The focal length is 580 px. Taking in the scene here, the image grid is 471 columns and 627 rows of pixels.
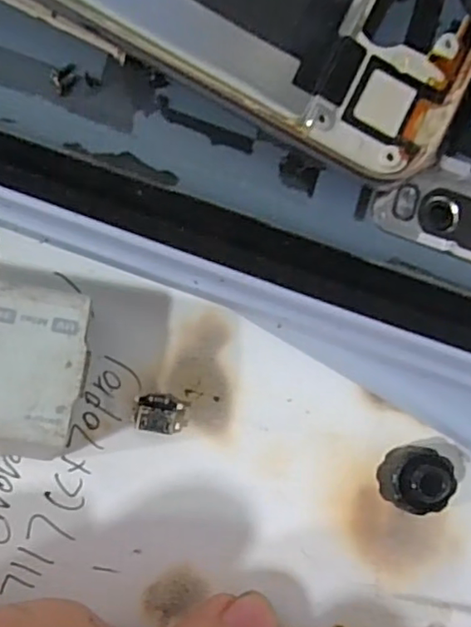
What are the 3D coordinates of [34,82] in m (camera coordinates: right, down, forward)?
(-0.036, -0.039, 0.106)

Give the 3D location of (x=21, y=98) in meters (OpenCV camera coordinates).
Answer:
(-0.038, -0.036, 0.104)

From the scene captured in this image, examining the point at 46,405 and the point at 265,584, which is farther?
the point at 265,584

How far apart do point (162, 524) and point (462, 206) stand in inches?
3.27

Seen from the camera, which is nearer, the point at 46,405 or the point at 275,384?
the point at 46,405

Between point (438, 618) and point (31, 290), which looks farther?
point (438, 618)

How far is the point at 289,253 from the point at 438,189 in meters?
0.034

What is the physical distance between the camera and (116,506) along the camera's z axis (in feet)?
0.358

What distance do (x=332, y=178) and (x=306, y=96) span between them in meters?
0.015

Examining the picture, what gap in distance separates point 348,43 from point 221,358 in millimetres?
60

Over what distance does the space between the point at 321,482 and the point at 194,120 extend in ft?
0.243

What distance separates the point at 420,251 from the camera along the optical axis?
115mm

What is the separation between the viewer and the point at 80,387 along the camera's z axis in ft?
0.311

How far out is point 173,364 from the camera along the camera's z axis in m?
0.118

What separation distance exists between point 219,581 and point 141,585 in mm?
16

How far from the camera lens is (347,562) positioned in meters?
0.119

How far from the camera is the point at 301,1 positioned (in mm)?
115

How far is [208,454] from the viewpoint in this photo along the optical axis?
11.7 centimetres

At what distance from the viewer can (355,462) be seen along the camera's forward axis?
4.81 inches

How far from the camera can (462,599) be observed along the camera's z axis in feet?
0.407

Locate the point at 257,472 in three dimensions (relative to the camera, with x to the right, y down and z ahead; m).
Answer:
(0.004, 0.033, 0.118)
